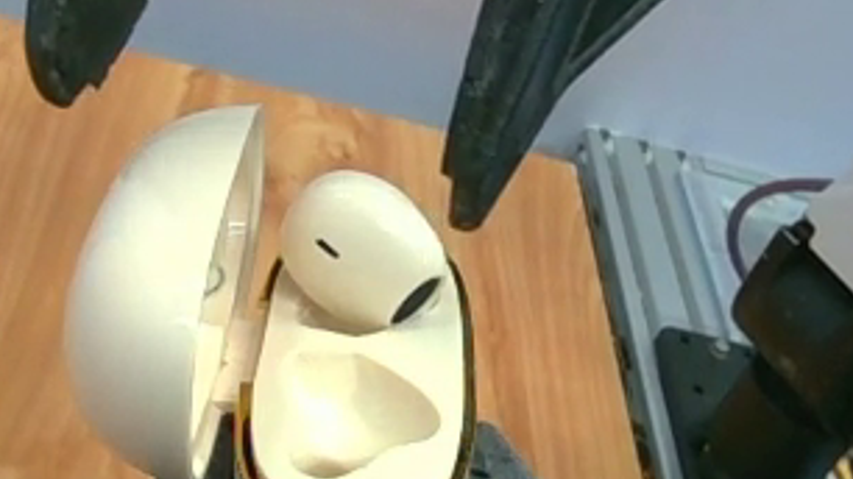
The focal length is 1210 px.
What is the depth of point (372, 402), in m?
0.12
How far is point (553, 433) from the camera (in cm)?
60.8
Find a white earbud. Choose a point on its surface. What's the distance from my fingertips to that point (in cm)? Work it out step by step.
Where the fingertips would meet: at (353, 439), depth ≈ 14.9 cm
White earbud: at (363, 246), depth ≈ 12.4 cm
Forward = object depth - fingertip depth = 12.4 - 14.9 = -2.5 cm
Right of the fingertips ≈ 0.1 cm
Down from the fingertips ≈ -2.3 cm
Distance = √(forward² + right² + down²) = √((-2.5)² + 0.1² + (-2.3)²) = 3.4 cm
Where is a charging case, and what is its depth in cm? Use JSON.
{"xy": [199, 341], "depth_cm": 10.3}
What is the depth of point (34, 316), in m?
0.56
